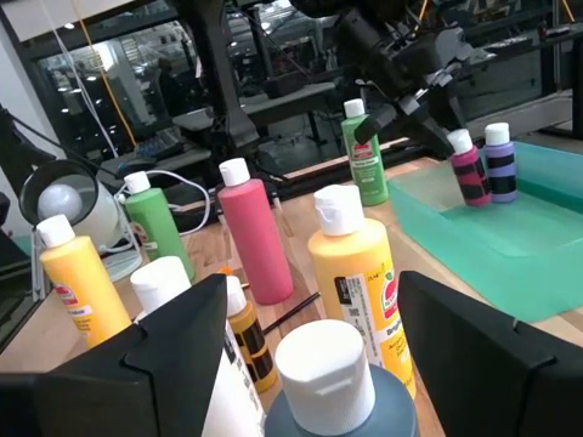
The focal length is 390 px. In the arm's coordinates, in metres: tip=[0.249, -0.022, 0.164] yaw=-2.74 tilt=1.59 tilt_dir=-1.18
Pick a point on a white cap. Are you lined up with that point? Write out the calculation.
White cap: at (321, 362)
Going straight down, the gripper lands at: (343, 361)
Offset right in the image ≈ -0.007 m
Offset up in the image ≈ 0.001 m
Image right, in the arm's axes = (cos(yaw), sin(yaw)) = (cos(-2.74), sin(-2.74)) = (-0.920, -0.391)
Image up, in the arm's axes = (-sin(yaw), cos(yaw)) = (0.391, -0.920)
Move = offset right × image right + offset up × image up = -0.007 × (-0.920, -0.391) + 0.001 × (0.391, -0.920) = (0.007, 0.002) m
Goal = tip + move = (0.249, -0.022) + (0.007, 0.002) = (0.256, -0.020) m
Length of the move = √(0.007² + 0.002²) = 0.007 m
Lined up (within 0.02 m)? 0.007 < 0.02, so yes
